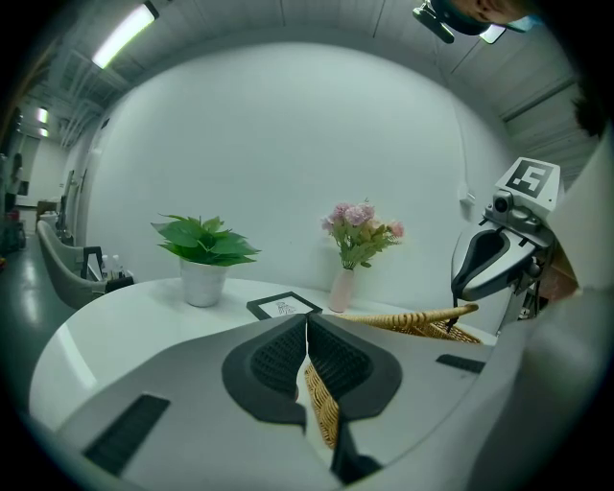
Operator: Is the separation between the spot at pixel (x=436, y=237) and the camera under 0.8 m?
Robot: yes
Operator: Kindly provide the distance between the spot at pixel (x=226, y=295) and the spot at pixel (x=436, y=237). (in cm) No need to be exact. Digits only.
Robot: 82
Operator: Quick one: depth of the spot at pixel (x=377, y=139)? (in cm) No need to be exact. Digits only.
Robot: 51
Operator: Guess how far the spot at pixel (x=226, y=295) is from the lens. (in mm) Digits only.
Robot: 324
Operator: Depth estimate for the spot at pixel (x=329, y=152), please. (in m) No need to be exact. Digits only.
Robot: 0.51
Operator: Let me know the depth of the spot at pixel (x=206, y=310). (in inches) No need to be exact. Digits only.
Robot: 10
